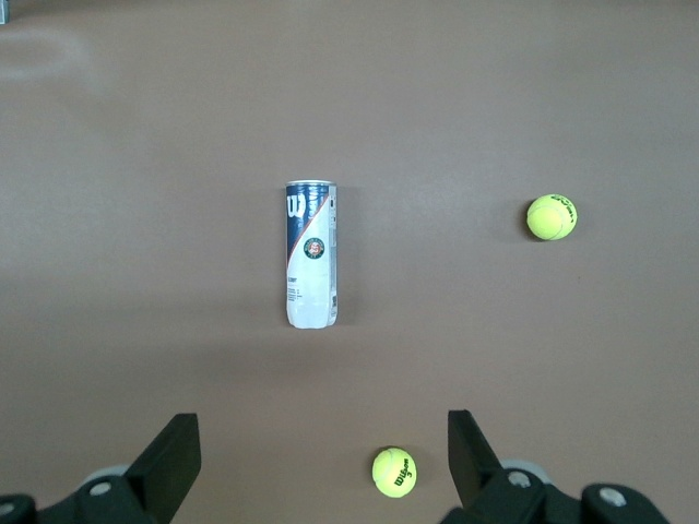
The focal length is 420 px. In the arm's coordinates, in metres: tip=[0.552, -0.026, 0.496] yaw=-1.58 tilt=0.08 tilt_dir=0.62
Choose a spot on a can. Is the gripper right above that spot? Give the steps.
Can: pixel (311, 199)
Spot straight below the gripper: (356, 284)
Offset right in the image ≈ -0.057 m
Offset up in the image ≈ 0.126 m
Image right, in the arm's axes = (cos(yaw), sin(yaw)) = (cos(-1.58), sin(-1.58)) = (-0.009, -1.000)
Image up, in the arm's axes = (-sin(yaw), cos(yaw)) = (1.000, -0.009)
Move = offset right · image right + offset up · image up = -0.057 · (-0.009, -1.000) + 0.126 · (1.000, -0.009) = (0.127, 0.056) m
Goal = tip + move = (0.552, -0.026) + (0.127, 0.056) = (0.679, 0.030) m
Distance to move = √(0.127² + 0.056²) = 0.139 m
Lined up (within 0.02 m)? 0.139 ≥ 0.02, so no
